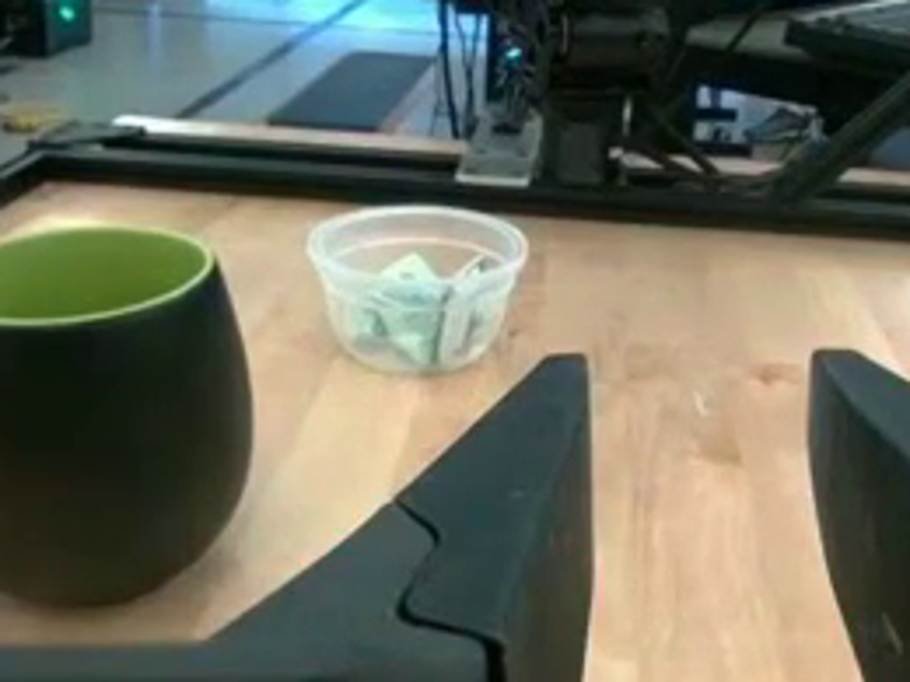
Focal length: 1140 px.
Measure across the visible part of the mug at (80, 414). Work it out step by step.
True size ≈ 12.4 cm
Opposite edges: (80, 229), (80, 603)
Apparent size = 603 - 229 = 374 px
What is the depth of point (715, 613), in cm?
37.9
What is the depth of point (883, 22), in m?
1.059
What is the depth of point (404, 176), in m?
0.778
